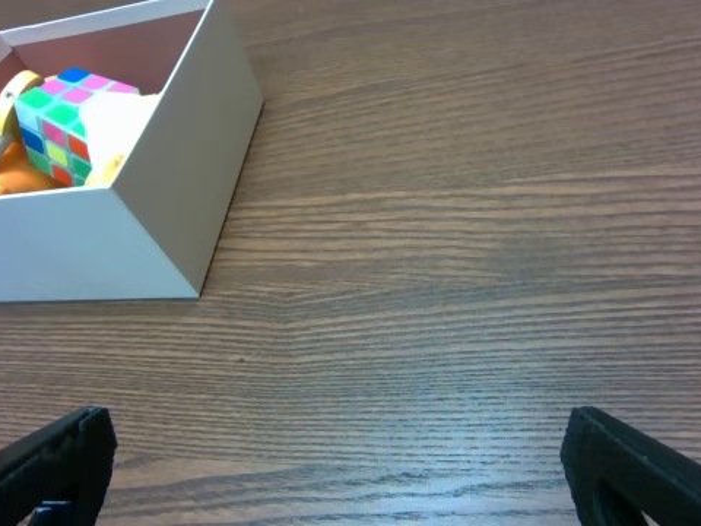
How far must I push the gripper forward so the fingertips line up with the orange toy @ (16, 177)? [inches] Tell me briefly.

Around 9 inches to go.

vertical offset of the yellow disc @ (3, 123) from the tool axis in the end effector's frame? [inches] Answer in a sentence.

In the end effector's frame, the vertical correction needed to align with the yellow disc @ (3, 123) is 1 inch up.

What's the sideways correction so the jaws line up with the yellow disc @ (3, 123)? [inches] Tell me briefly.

Roughly 8 inches to the left for the yellow disc @ (3, 123).

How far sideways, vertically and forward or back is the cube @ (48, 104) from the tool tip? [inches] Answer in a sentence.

Move 7 inches to the left, 2 inches up and 9 inches forward.

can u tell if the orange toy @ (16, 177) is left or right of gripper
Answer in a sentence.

It's left for the orange toy @ (16, 177).

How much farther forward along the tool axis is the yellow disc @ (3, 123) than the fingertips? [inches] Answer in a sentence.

I'd say 9 inches.

